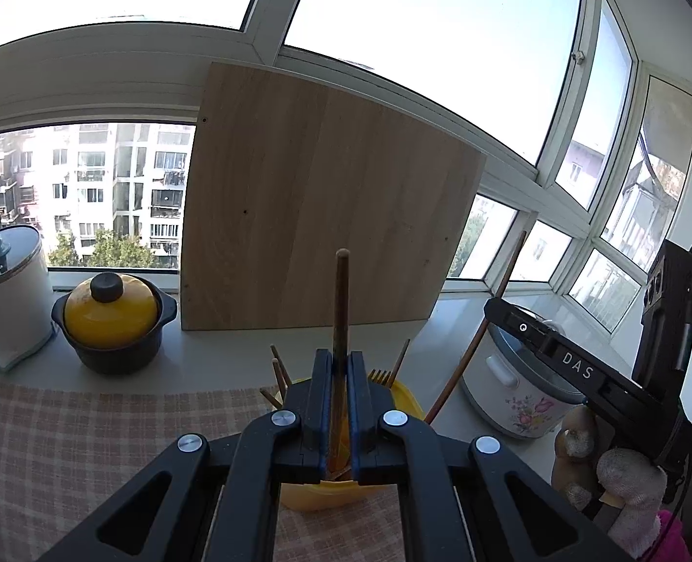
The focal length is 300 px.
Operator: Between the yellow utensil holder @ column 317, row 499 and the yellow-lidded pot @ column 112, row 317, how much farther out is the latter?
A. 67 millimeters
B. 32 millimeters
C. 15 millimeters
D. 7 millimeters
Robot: A
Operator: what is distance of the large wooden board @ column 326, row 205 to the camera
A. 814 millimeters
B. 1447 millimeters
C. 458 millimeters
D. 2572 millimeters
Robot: C
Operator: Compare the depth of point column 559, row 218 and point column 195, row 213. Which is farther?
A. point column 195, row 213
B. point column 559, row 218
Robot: B
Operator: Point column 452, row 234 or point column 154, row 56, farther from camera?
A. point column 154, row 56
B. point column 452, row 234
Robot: B
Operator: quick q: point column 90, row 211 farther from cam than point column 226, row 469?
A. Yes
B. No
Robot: A
